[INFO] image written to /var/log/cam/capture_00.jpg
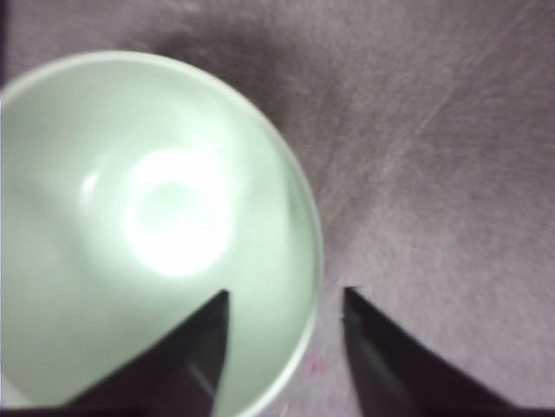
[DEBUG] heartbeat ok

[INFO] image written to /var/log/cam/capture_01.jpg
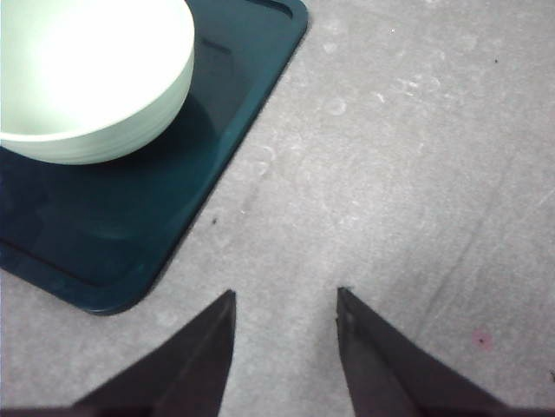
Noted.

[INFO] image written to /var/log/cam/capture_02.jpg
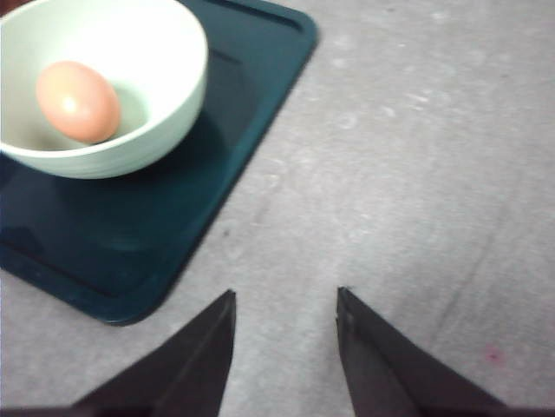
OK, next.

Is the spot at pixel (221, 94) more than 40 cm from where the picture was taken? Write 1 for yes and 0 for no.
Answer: 0
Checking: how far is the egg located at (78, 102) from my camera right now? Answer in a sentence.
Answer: I'd estimate 22.2 cm.
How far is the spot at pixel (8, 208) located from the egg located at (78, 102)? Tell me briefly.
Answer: Around 8.1 cm.
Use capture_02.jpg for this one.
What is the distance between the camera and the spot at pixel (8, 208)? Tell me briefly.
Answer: Depth: 24.0 cm.
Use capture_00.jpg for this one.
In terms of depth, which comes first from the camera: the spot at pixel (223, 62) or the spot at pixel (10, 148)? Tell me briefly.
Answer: Should be the spot at pixel (10, 148).
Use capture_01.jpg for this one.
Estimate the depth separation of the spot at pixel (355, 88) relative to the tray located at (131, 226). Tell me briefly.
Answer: Close to 5.5 cm.
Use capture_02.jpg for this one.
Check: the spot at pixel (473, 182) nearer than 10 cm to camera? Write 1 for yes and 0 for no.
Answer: 0
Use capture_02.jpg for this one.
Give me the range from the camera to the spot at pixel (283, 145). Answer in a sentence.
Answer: It's about 26.7 cm away.
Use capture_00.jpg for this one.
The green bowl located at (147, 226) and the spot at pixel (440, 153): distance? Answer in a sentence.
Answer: It comes to 13.8 cm.
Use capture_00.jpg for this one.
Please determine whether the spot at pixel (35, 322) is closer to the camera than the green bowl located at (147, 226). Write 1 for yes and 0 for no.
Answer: 1
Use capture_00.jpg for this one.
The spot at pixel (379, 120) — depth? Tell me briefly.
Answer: Approximately 17.2 cm.
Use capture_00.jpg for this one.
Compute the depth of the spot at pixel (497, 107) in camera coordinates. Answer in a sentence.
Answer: The depth is 16.6 cm.
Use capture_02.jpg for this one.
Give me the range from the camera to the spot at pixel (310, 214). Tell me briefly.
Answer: Somewhere near 24.2 cm.
